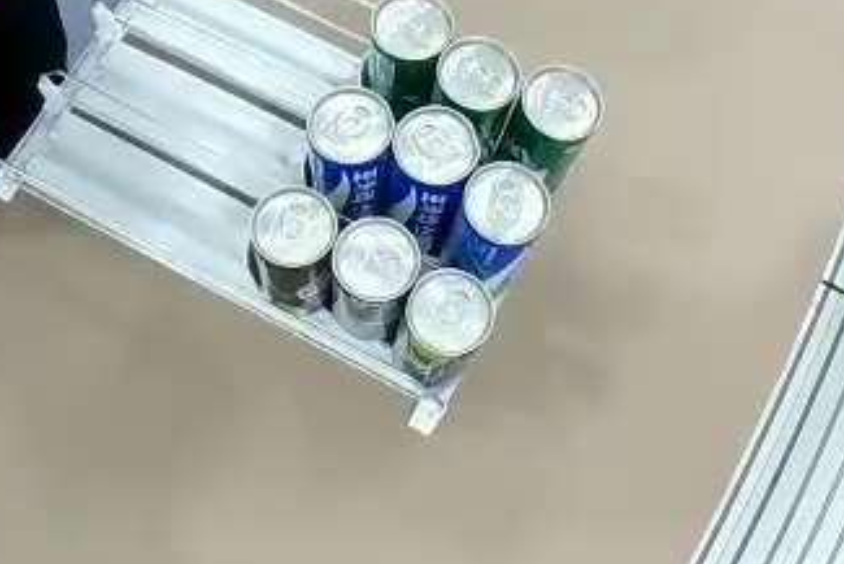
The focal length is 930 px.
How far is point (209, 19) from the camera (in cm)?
70.9
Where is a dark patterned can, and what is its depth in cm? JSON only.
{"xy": [507, 201], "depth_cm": 53.4}
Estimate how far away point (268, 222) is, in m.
0.551
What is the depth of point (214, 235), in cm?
67.2
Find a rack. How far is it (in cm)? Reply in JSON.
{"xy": [172, 128], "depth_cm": 68.9}
